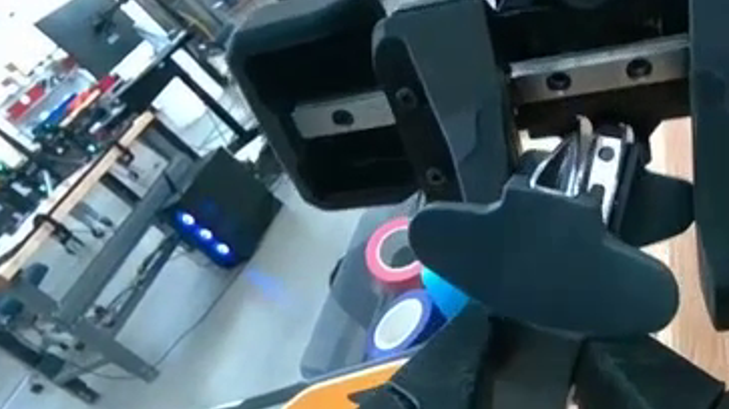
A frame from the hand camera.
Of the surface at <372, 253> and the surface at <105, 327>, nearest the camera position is the surface at <372, 253>.
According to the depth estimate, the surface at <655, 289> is 0.08 m from the camera.
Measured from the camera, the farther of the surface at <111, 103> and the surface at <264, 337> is the surface at <111, 103>.
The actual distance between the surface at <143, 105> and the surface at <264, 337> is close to 1.90 m.
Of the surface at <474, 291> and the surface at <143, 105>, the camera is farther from the surface at <143, 105>.
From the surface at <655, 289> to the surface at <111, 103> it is 4.26 m.
